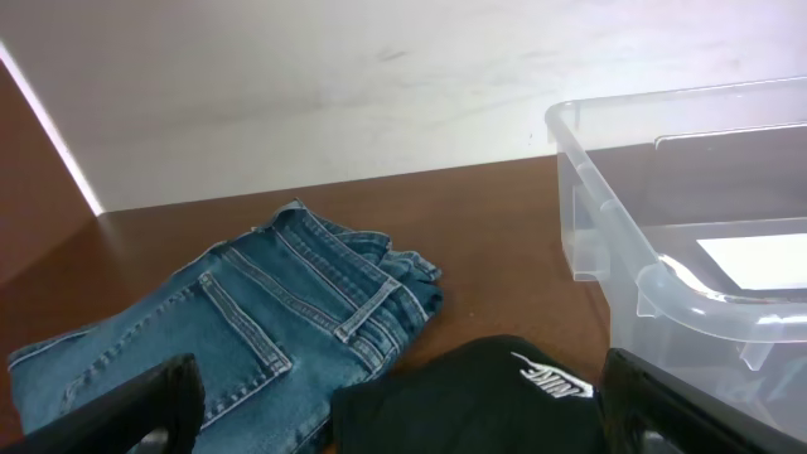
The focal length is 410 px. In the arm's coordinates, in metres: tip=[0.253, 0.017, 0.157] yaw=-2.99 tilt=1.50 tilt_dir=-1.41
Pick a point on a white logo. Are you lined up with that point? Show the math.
White logo: pixel (561, 385)
Where the gripper would land if lowered vertically: below the image
Error right in the image: about 0.069 m
Error up in the image: about 0.082 m
Image right, in the arm's axes = (cos(yaw), sin(yaw)) = (cos(-2.99), sin(-2.99)) = (-0.989, -0.151)
Image up, in the arm's axes = (-sin(yaw), cos(yaw)) = (0.151, -0.989)
Move = error right * image right + error up * image up = 0.069 * (-0.989, -0.151) + 0.082 * (0.151, -0.989) = (-0.056, -0.092) m
New position = tip + move = (0.253, 0.017) + (-0.056, -0.092) = (0.197, -0.075) m
Distance to move = sqrt((-0.056)^2 + (-0.092)^2) = 0.108 m
Lined up (within 0.02 m)? 0.108 >= 0.02, so no
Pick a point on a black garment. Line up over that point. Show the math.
Black garment: pixel (486, 402)
Where the gripper would land if lowered vertically: below the image
Error right in the image: about 0.028 m
Error up in the image: about 0.083 m
Image right, in the arm's axes = (cos(yaw), sin(yaw)) = (cos(-2.99), sin(-2.99)) = (-0.989, -0.151)
Image up, in the arm's axes = (-sin(yaw), cos(yaw)) = (0.151, -0.989)
Move = error right * image right + error up * image up = 0.028 * (-0.989, -0.151) + 0.083 * (0.151, -0.989) = (-0.015, -0.086) m
New position = tip + move = (0.253, 0.017) + (-0.015, -0.086) = (0.238, -0.069) m
Distance to move = sqrt((-0.015)^2 + (-0.086)^2) = 0.087 m
Already lined up (within 0.02 m)? 0.087 >= 0.02, so no
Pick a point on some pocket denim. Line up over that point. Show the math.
Pocket denim: pixel (298, 308)
Where the gripper would land if lowered vertically: below the image
Error right in the image: about -0.106 m
Error up in the image: about 0.187 m
Image right, in the arm's axes = (cos(yaw), sin(yaw)) = (cos(-2.99), sin(-2.99)) = (-0.989, -0.151)
Image up, in the arm's axes = (-sin(yaw), cos(yaw)) = (0.151, -0.989)
Move = error right * image right + error up * image up = -0.106 * (-0.989, -0.151) + 0.187 * (0.151, -0.989) = (0.133, -0.169) m
New position = tip + move = (0.253, 0.017) + (0.133, -0.169) = (0.386, -0.152) m
Distance to move = sqrt(0.133^2 + (-0.169)^2) = 0.215 m
Already lined up (within 0.02 m)? 0.215 >= 0.02, so no
